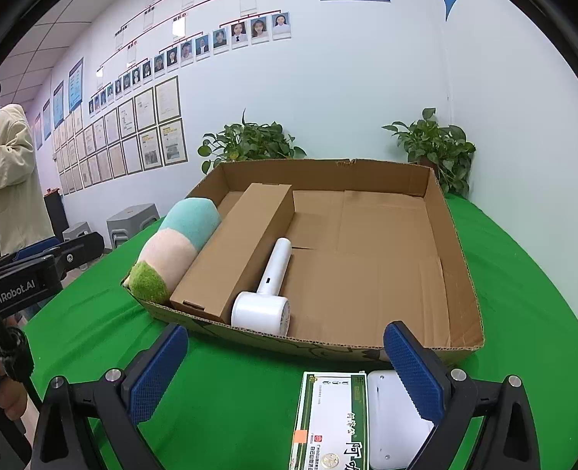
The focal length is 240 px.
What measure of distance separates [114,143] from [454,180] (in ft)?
8.49

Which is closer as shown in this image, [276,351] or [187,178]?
[276,351]

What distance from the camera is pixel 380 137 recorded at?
45.81 inches

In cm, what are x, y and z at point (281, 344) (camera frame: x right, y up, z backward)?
(-0.8, -11.2, -22.5)

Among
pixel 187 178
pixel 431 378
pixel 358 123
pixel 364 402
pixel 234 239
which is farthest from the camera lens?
pixel 187 178

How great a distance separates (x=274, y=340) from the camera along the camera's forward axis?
0.726ft

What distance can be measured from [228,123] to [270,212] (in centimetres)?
126.5

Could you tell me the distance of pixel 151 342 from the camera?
0.27 meters

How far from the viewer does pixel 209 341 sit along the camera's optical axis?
27.9 cm

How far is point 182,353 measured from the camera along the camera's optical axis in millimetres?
93

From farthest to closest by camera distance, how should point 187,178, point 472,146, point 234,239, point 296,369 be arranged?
point 187,178, point 472,146, point 234,239, point 296,369

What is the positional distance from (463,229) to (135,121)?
225.1 centimetres

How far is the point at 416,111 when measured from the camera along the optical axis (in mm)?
1032

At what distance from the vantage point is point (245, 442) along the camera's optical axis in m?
0.16

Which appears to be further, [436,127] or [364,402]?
[436,127]

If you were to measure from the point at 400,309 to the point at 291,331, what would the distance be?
0.15 m

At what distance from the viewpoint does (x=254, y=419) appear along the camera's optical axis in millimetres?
183

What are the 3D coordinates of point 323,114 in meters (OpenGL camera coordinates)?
(0.194, 0.680, -1.197)

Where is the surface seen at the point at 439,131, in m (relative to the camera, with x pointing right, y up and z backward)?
(0.716, 0.509, -0.884)

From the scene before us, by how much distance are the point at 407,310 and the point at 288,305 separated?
0.16m

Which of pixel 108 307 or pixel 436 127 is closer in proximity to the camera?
pixel 108 307

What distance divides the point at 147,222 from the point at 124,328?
135.1 centimetres

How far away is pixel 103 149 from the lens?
1.72 m
